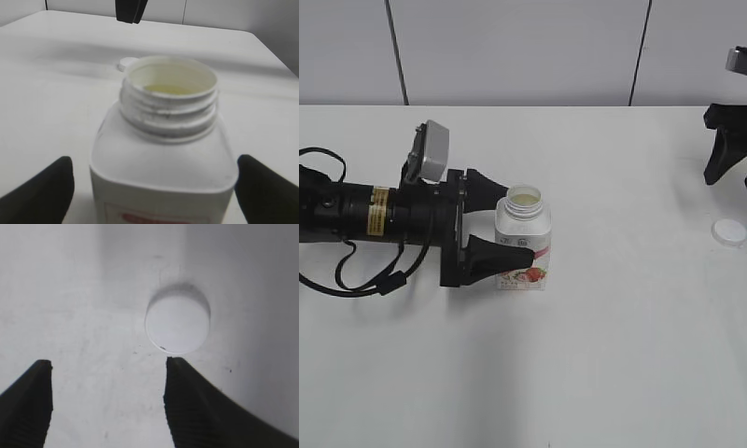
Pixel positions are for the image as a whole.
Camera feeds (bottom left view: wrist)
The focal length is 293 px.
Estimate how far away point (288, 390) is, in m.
0.183
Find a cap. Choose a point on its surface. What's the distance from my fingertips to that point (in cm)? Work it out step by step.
Where the fingertips would meet: pixel (108, 380), depth ≈ 12.1 cm
Cap: pixel (178, 320), depth ≈ 18.1 cm
Ahead = object depth - fingertip depth = 18.1 - 12.1 = 6.0 cm
Right of the fingertips ≈ 4.2 cm
Down from the fingertips ≈ -2.5 cm
Straight-line distance = √(ahead² + right² + down²) = √(6.0² + 4.2² + (-2.5)²) = 7.7 cm
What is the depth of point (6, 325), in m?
0.221
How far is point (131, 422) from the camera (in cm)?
22.3
